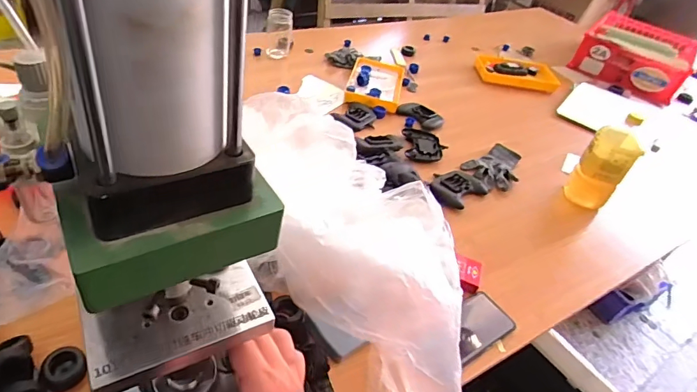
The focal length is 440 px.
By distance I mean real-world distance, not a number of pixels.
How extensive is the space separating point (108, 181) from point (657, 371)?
1917mm

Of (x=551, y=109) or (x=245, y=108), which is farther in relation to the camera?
(x=551, y=109)

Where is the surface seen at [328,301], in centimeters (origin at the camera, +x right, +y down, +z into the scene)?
(-2.5, 12.4, 52.4)

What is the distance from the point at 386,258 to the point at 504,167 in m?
0.519

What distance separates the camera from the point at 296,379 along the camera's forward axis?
403 mm

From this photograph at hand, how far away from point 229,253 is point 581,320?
68.47 inches

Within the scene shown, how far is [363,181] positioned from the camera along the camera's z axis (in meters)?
0.668

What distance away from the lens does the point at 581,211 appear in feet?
3.290

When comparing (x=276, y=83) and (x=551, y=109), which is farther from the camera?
(x=551, y=109)

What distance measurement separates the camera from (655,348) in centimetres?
167.7

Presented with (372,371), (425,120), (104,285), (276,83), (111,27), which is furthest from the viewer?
(276,83)

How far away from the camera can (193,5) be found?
0.178 m

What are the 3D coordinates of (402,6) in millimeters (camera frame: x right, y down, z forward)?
(318, -1138, 2590)

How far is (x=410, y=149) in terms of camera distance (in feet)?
3.442

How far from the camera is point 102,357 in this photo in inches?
12.33

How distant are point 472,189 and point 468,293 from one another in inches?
11.37

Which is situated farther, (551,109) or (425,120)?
(551,109)

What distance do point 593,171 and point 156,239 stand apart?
0.954m

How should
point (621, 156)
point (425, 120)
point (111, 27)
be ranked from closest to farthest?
point (111, 27) < point (621, 156) < point (425, 120)

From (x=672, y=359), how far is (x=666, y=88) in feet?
3.062

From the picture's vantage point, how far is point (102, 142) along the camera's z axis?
198mm

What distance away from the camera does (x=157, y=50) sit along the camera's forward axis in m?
0.183

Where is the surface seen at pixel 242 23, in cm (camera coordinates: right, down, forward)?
(-5.1, -8.3, 20.0)
